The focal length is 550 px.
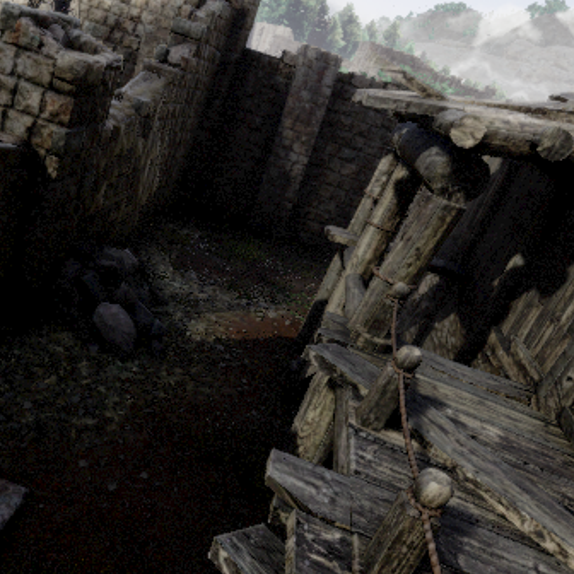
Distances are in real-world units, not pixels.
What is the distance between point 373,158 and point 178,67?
8.22m

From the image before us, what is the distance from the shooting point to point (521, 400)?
639 cm

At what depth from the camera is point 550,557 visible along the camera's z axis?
419 cm

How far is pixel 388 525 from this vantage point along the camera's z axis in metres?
3.42

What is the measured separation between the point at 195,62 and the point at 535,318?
10472mm

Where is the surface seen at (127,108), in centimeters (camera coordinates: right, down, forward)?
(-345, -384, 1107)

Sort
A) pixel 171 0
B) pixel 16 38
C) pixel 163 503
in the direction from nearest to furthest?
pixel 163 503 → pixel 16 38 → pixel 171 0

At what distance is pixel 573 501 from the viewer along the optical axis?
16.3 feet

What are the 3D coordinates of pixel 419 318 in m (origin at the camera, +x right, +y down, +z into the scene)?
(2.76, 0.61, 12.29)

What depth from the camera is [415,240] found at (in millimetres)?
6014

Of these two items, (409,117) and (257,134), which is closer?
(409,117)

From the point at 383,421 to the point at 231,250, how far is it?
1154 centimetres

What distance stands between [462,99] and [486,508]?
4960mm

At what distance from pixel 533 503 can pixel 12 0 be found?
19.3 m

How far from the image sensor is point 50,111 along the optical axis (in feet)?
24.2

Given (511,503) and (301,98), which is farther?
(301,98)

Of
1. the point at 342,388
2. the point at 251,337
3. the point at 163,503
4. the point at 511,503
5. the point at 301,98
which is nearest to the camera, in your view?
the point at 511,503

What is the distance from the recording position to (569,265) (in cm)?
728

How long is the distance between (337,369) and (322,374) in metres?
1.29

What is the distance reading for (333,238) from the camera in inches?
397

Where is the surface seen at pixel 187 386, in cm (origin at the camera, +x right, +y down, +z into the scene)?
(-166, 157, 888)

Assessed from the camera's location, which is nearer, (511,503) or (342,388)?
(511,503)

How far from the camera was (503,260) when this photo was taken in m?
9.17
